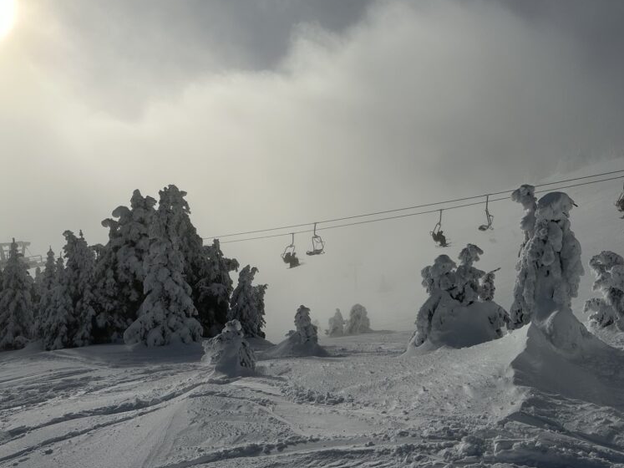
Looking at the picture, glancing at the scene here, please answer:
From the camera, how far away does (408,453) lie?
302 inches

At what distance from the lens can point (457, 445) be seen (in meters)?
7.75

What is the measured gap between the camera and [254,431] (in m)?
9.46

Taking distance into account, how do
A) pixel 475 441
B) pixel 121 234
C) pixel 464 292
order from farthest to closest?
pixel 121 234 → pixel 464 292 → pixel 475 441

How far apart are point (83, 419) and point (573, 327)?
42.5ft

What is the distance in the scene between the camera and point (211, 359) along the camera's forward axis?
18.2 m

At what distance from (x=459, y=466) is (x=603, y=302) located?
32421 millimetres

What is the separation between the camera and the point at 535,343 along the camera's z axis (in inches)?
472

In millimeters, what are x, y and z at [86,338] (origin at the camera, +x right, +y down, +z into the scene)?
(-14728, 6855, 32967)

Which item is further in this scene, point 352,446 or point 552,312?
point 552,312

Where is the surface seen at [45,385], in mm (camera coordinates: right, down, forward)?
(-9704, 5561, 18414)

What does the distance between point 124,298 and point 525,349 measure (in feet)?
95.1

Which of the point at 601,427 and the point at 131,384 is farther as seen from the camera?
the point at 131,384

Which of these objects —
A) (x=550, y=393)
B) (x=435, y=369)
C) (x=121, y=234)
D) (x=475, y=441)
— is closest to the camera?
(x=475, y=441)

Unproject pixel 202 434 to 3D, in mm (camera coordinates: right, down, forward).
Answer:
(-2082, 3854, 9491)

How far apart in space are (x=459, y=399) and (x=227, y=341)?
31.4ft

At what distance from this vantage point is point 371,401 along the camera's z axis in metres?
11.6

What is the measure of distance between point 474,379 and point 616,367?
12.0 ft

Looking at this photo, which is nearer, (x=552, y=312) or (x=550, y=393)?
(x=550, y=393)

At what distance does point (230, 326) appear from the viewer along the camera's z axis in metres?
18.5

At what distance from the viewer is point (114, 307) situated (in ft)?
112

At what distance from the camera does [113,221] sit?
3360 cm

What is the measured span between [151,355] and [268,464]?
20.4m
